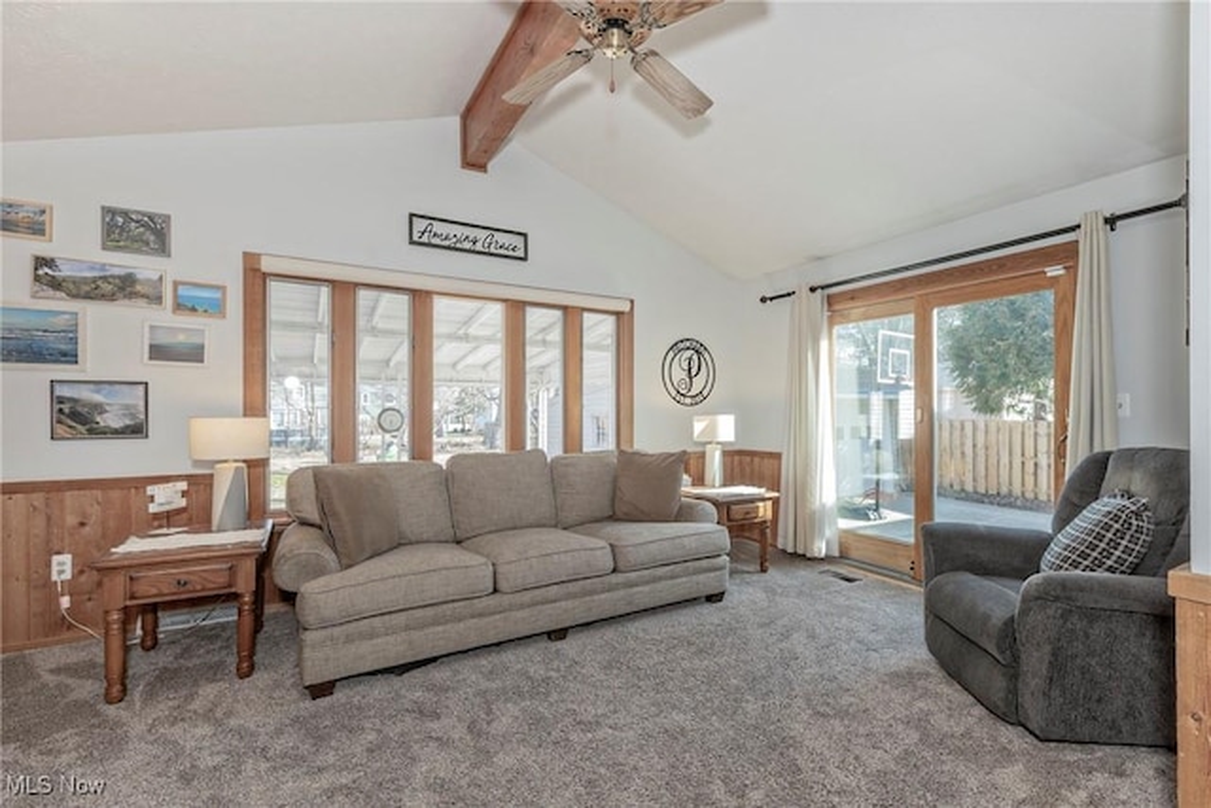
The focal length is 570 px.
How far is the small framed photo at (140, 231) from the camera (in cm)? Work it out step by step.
Edge pixels: (100, 228), (171, 236)
True size ~ 38.6 cm
Apparent size = sqrt((171 - 100)**2 + (236 - 228)**2) = 71 px
Depth = focal length * true size / apparent size = 570 * 38.6 / 71 = 309.9 cm
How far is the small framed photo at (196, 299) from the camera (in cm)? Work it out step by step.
Edge pixels: (172, 297), (226, 302)
True size ~ 31.0 cm
Apparent size = sqrt((226 - 172)**2 + (302 - 297)**2) = 54 px
Depth = focal length * true size / apparent size = 570 * 31.0 / 54 = 327.2 cm
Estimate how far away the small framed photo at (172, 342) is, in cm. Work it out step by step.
Edge pixels: (145, 343), (206, 346)
True size ~ 33.9 cm
Apparent size = sqrt((206 - 145)**2 + (346 - 343)**2) = 61 px
Depth = focal length * true size / apparent size = 570 * 33.9 / 61 = 316.8 cm
